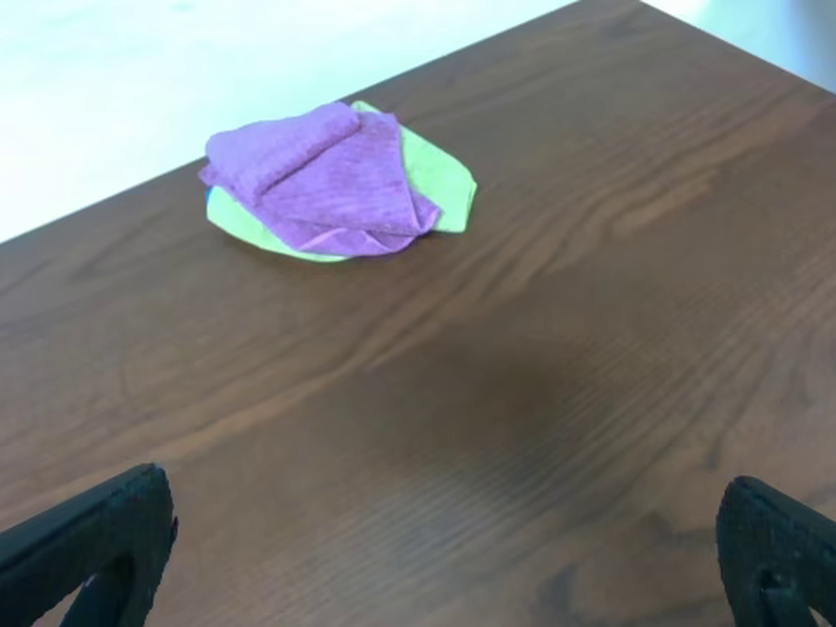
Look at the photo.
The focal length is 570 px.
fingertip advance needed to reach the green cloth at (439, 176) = 41.7 centimeters
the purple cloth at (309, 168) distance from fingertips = 40.1 centimeters
